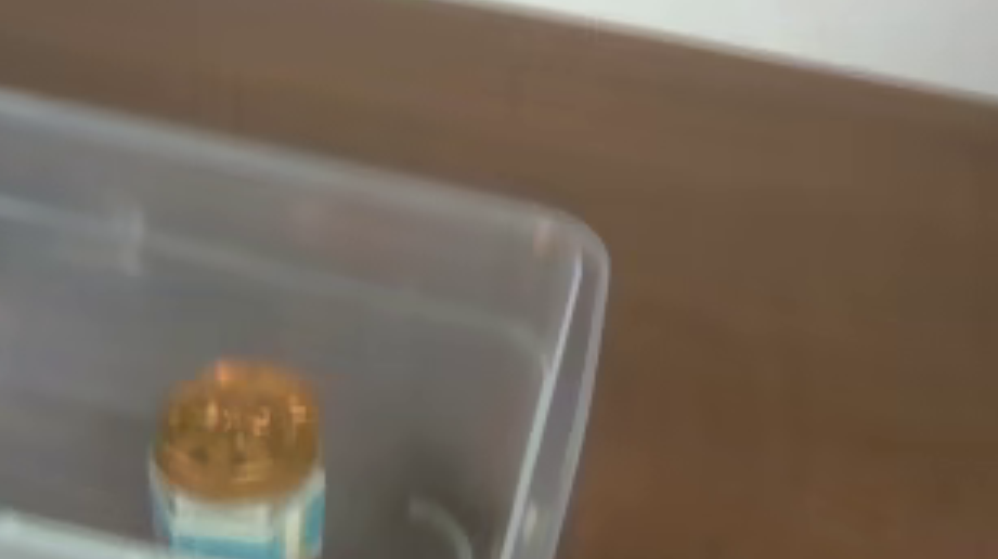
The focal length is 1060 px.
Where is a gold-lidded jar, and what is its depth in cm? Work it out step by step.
Location: (238, 437)
Opposite edges: (151, 464), (320, 464)
Apparent size = 320 - 151 = 169 px
Physical size ≈ 4.0 cm
Depth = focal length × physical size / apparent size = 1060 × 4.0 / 169 = 25.1 cm
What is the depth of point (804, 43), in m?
0.60
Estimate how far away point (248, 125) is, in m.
0.48
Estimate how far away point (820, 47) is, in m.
0.60
